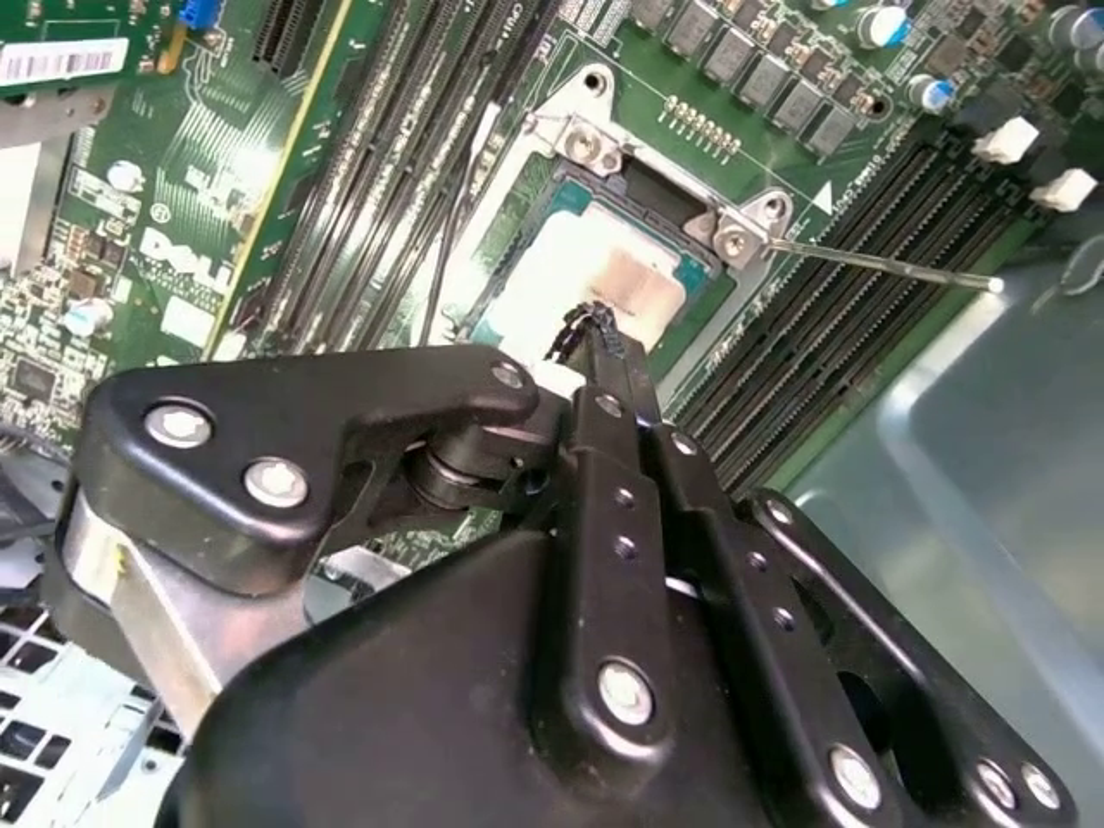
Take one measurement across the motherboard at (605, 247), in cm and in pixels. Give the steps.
Physical size ~ 26.8 cm
Edge pixels: (42, 247), (1020, 247)
Size in the image = 1020 - 42 = 978 px
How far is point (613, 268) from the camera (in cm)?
18.1
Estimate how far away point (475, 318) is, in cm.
19.4
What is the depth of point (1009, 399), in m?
0.17
